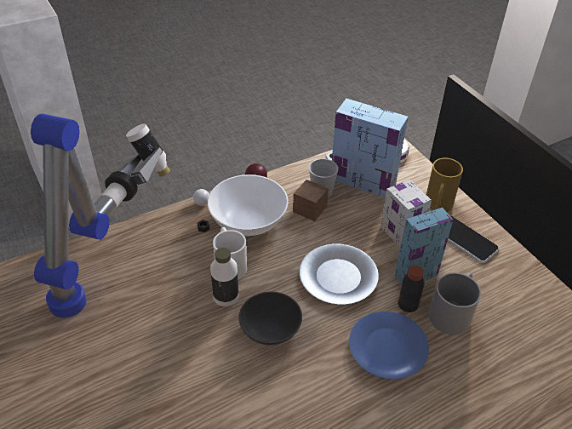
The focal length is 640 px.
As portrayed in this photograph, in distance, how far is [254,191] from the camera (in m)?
1.534

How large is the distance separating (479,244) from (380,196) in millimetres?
271

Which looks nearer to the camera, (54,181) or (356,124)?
(54,181)

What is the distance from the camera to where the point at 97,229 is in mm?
1325

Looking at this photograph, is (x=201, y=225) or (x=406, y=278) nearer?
(x=406, y=278)

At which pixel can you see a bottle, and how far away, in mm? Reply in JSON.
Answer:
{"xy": [224, 278], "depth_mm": 1261}

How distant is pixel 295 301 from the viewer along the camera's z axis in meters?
1.287

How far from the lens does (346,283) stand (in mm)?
1366

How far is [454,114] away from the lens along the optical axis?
1.793 meters

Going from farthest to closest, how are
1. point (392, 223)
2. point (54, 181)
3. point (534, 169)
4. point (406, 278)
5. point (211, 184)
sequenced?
point (211, 184), point (534, 169), point (392, 223), point (406, 278), point (54, 181)

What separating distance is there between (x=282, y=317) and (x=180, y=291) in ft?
0.734

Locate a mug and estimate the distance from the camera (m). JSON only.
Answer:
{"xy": [458, 295], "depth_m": 1.317}

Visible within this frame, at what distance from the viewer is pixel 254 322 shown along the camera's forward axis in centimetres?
128.9

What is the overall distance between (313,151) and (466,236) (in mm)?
1558

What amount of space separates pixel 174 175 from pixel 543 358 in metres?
1.920

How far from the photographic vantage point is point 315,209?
4.845 feet

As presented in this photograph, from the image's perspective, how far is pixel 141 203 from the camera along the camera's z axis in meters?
2.688

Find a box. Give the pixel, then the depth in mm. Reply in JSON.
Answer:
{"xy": [368, 146], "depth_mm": 1491}

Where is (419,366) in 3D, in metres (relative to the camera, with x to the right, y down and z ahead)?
(0.254, 0.290, 1.207)

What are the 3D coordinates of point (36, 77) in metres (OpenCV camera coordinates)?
(-0.809, -0.443, 2.112)
